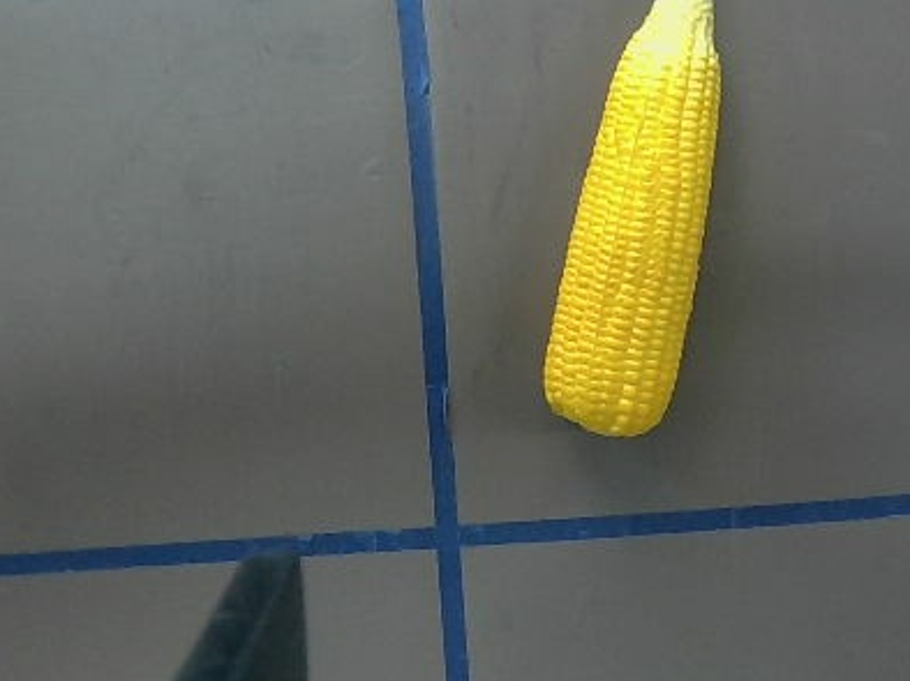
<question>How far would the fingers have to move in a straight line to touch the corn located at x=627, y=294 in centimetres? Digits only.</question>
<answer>23.5</answer>
